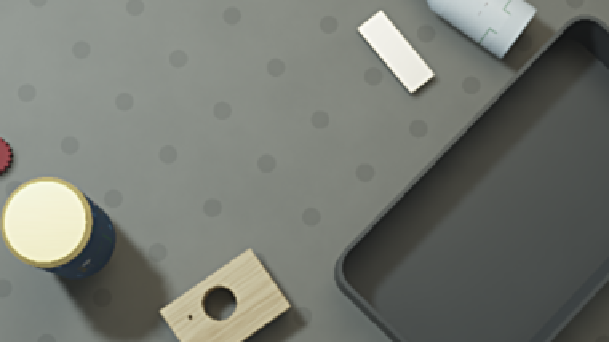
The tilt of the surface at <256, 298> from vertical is 90°.
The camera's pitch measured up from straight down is 10°.
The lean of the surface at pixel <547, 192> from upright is 90°.
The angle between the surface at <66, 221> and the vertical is 90°.
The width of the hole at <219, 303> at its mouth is 28 mm.
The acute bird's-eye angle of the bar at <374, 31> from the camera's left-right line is 51°.
